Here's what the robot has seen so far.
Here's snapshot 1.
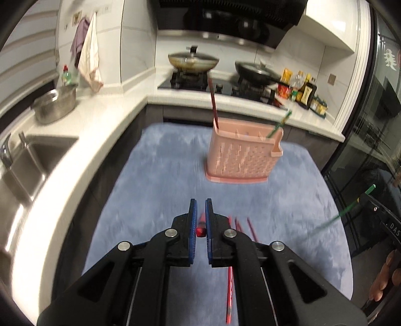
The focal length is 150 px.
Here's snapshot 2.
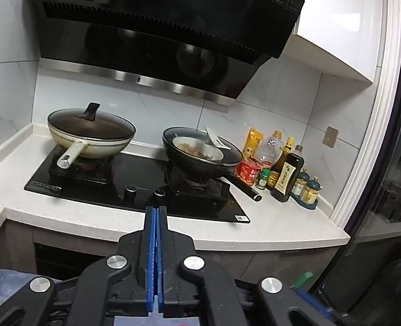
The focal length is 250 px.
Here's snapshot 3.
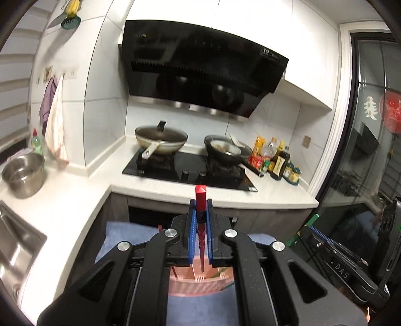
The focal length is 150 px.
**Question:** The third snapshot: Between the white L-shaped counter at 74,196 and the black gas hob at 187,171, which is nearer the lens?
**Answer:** the white L-shaped counter

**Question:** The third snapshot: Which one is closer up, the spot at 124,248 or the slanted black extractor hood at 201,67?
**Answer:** the spot at 124,248

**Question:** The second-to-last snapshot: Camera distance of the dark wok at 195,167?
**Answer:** approx. 857 mm

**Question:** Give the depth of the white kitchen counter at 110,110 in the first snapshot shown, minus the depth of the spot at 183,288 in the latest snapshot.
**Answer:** 224 mm

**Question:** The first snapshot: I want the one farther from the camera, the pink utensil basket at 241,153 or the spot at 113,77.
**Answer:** the spot at 113,77

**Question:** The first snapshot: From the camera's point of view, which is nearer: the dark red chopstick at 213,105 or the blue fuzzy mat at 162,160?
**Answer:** the dark red chopstick

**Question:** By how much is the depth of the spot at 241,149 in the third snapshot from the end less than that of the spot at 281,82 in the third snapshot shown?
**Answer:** 436 mm

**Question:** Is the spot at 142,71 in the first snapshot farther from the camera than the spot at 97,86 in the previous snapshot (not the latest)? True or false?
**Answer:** false

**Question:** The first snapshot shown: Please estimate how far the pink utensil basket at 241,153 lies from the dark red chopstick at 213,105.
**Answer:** approx. 123 mm

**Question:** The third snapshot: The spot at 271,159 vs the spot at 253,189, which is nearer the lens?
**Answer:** the spot at 253,189

